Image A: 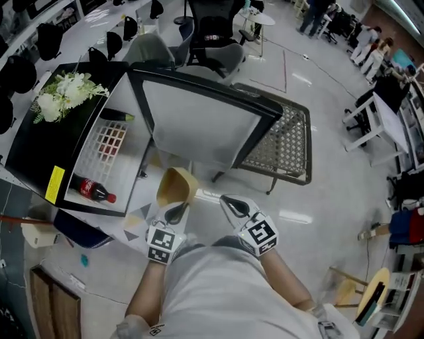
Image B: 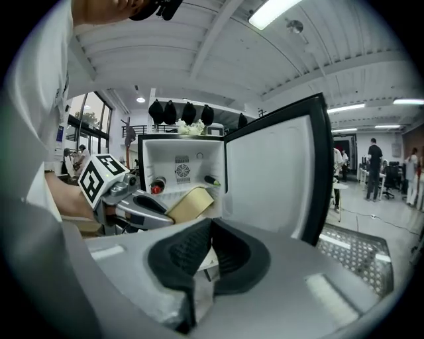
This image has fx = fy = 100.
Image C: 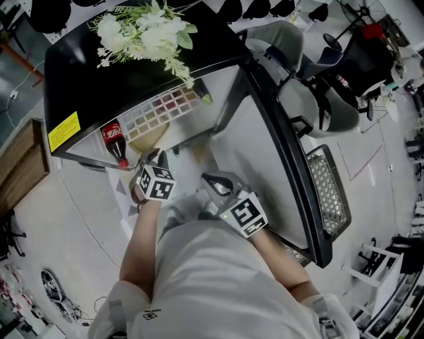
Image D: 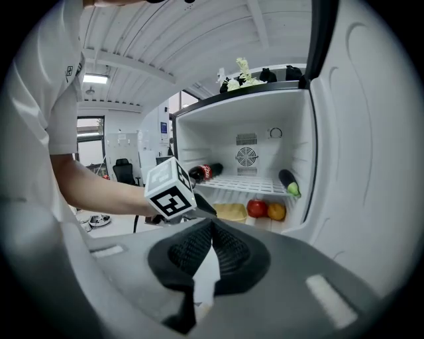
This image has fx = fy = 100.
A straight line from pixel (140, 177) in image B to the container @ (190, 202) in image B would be 32.0 cm long.
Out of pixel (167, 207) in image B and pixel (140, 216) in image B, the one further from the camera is pixel (167, 207) in image B.
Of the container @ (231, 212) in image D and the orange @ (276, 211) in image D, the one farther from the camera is the container.
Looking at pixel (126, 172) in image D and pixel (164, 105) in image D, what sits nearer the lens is pixel (126, 172) in image D.
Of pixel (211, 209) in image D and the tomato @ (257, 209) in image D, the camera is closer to pixel (211, 209) in image D.
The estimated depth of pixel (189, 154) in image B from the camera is 64.9 cm.
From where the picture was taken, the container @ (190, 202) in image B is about 17.2 cm away.
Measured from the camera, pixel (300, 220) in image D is 16.7 cm away.
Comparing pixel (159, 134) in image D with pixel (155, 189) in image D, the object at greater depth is pixel (159, 134) in image D.
